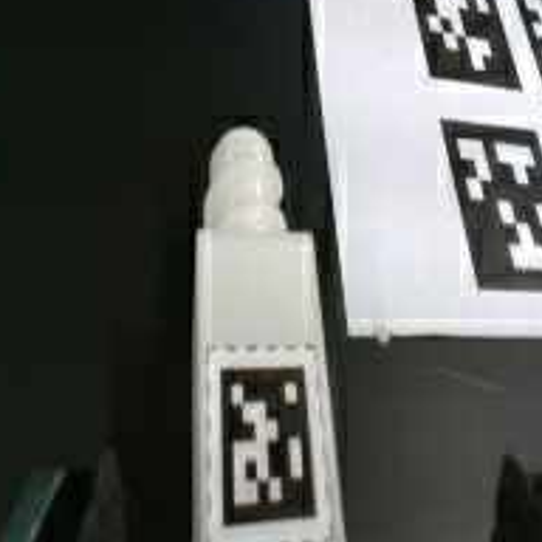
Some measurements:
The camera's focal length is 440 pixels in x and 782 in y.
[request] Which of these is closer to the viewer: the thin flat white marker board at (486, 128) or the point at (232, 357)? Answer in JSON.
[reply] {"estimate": "point at (232, 357)"}
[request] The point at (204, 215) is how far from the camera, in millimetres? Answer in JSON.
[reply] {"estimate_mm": 129}
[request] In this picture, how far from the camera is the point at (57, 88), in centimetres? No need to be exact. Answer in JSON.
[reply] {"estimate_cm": 16}
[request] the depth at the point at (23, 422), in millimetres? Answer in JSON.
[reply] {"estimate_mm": 118}
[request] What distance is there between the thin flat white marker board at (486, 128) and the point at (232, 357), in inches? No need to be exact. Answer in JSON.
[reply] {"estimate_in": 6}
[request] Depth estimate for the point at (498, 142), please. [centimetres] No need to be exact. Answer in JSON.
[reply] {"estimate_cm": 19}
